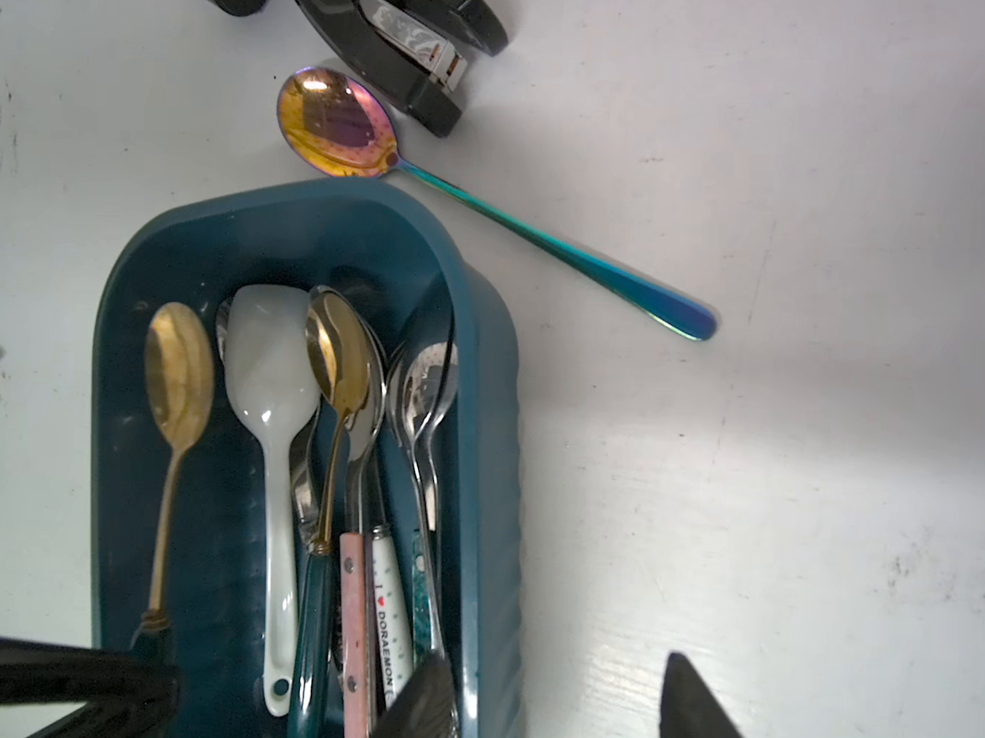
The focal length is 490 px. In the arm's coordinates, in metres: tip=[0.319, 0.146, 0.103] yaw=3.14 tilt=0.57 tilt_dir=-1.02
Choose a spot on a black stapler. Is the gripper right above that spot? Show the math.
Black stapler: pixel (391, 17)
Where the gripper would land: (620, 549)
Error right in the picture ≈ -0.086 m
Error up in the picture ≈ 0.193 m
Picture right, in the arm's axes = (cos(yaw), sin(yaw)) = (cos(3.14), sin(3.14)) = (-1.000, 0.002)
Picture up, in the arm's axes = (-sin(yaw), cos(yaw)) = (-0.002, -1.000)
Move = error right × picture right + error up × picture up = -0.086 × (-1.000, 0.002) + 0.193 × (-0.002, -1.000) = (0.086, -0.193) m
Goal = tip + move = (0.319, 0.146) + (0.086, -0.193) = (0.405, -0.047) m
Distance to move = √(0.086² + (-0.193)²) = 0.211 m
Lined up (within 0.02 m)? 0.211 ≥ 0.02, so no
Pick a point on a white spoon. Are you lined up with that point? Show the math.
White spoon: pixel (270, 381)
Where the gripper would land: (620, 549)
Error right in the picture ≈ -0.147 m
Error up in the picture ≈ 0.061 m
Picture right, in the arm's axes = (cos(yaw), sin(yaw)) = (cos(3.14), sin(3.14)) = (-1.000, 0.002)
Picture up, in the arm's axes = (-sin(yaw), cos(yaw)) = (-0.002, -1.000)
Move = error right × picture right + error up × picture up = -0.147 × (-1.000, 0.002) + 0.061 × (-0.002, -1.000) = (0.147, -0.061) m
Goal = tip + move = (0.319, 0.146) + (0.147, -0.061) = (0.466, 0.085) m
Distance to move = √(0.147² + (-0.061)²) = 0.159 m
Lined up (within 0.02 m)? 0.159 ≥ 0.02, so no
